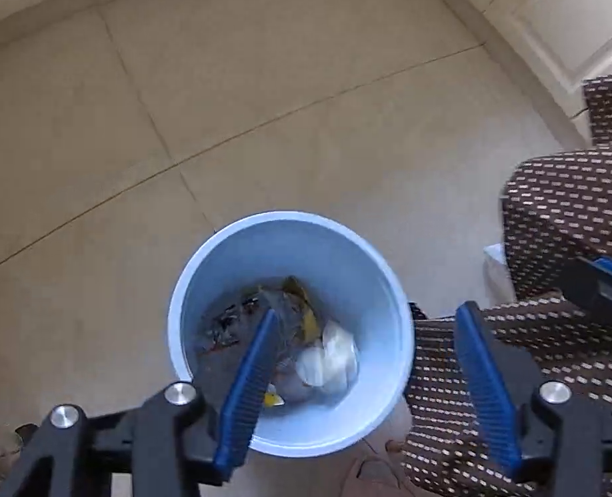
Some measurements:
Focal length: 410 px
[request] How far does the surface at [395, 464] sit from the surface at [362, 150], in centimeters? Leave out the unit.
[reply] 60
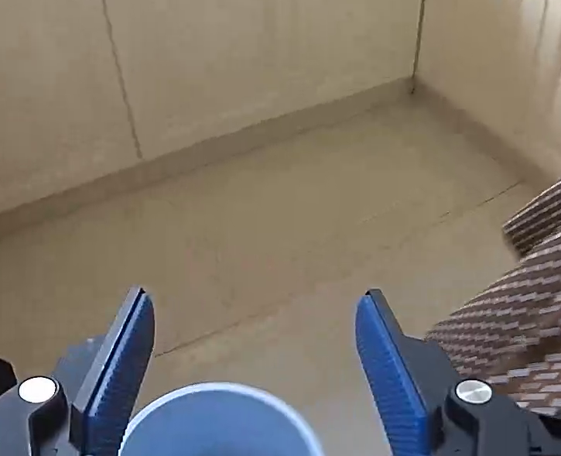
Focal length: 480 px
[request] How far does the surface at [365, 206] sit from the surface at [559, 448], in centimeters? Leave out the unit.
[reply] 109
